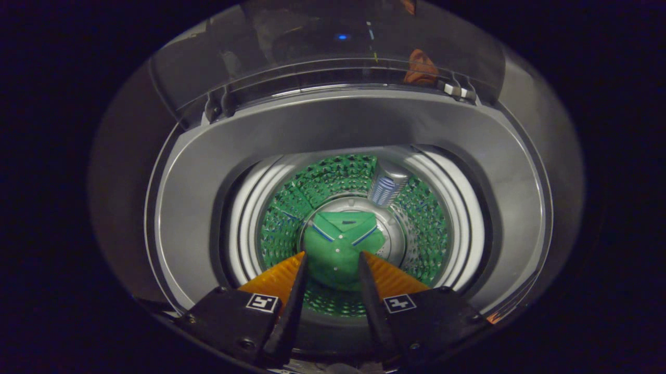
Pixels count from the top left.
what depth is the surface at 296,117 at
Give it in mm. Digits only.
127
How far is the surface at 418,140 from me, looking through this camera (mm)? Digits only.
148
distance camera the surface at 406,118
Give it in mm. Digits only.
131
